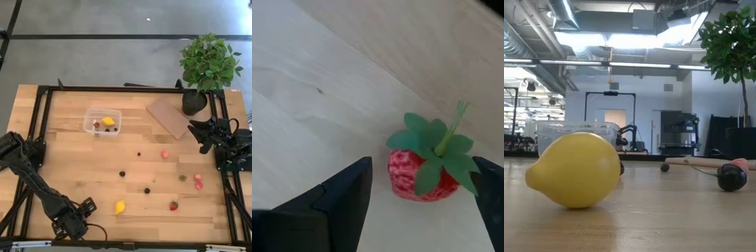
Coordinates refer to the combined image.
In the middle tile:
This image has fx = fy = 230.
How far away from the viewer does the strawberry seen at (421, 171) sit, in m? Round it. 0.09 m.
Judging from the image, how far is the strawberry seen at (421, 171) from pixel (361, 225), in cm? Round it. 3 cm.
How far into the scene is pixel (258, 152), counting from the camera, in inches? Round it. 5 in.
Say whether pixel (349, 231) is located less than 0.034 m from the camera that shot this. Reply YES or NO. NO.
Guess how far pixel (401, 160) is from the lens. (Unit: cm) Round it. 10 cm.
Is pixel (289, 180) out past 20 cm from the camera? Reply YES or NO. NO.
